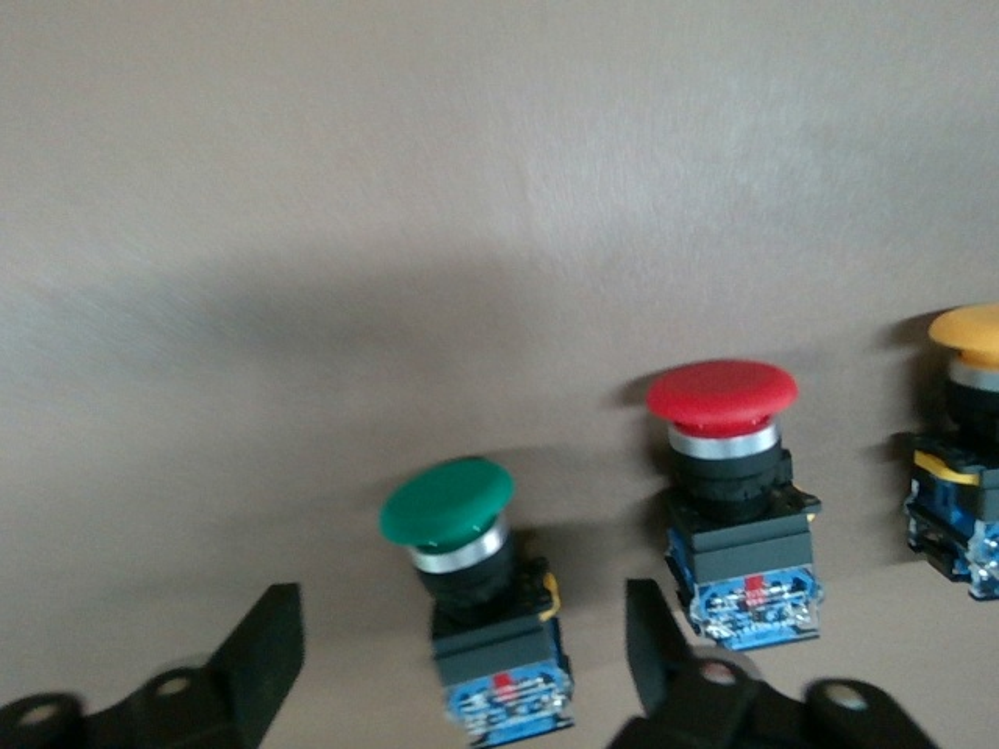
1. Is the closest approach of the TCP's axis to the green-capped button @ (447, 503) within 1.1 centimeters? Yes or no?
No.
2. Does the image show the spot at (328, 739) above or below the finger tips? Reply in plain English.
In the image, the spot at (328, 739) is below the finger tips.
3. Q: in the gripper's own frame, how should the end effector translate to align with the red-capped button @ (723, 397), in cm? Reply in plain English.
To center the red-capped button @ (723, 397) on the tool axis, the gripper moves 6.8 centimeters right and 5.5 centimeters up.
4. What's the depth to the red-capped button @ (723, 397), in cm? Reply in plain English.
The scene depth at the red-capped button @ (723, 397) is 15.7 centimeters.
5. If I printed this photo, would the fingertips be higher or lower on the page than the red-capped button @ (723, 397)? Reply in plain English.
The fingertips are lower in the photo.
